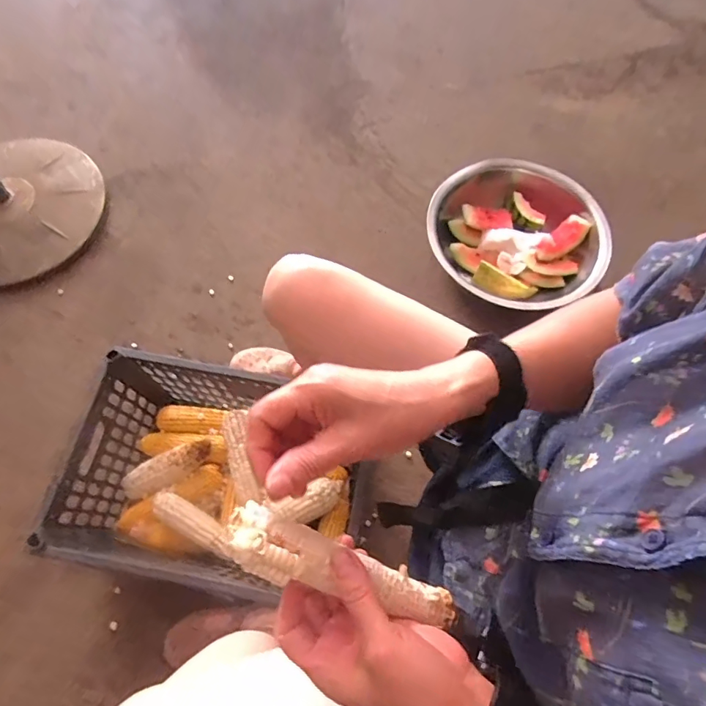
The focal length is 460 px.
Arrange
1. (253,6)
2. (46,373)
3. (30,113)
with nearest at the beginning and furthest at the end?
(46,373) < (30,113) < (253,6)

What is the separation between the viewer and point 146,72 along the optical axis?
52.61 inches

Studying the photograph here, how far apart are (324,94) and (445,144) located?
36.1cm

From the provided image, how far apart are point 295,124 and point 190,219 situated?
424mm

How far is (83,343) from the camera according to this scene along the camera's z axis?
1.003 m

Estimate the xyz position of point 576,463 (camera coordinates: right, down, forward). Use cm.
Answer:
(14.6, 7.3, 30.3)

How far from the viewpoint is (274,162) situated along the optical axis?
116.8 cm

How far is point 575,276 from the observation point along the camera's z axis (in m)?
0.998

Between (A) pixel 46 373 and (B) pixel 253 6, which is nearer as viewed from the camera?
(A) pixel 46 373

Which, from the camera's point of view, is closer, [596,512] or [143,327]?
[596,512]

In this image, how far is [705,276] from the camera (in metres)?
0.281

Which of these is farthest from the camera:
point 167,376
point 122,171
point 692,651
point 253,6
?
point 253,6

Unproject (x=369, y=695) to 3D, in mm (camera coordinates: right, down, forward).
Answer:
(10, 204, 275)

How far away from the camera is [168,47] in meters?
1.328

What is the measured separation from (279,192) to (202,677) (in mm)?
1000

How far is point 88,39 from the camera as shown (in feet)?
4.358

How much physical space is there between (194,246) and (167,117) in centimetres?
40.9

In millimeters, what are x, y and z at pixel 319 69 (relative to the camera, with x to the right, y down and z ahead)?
(-91, -779, 1269)

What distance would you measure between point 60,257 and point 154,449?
54.2cm

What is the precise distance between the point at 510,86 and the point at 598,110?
23.2cm

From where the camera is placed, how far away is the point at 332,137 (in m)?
1.160

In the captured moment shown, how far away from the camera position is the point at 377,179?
3.743 ft

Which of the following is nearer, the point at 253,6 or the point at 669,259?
the point at 669,259
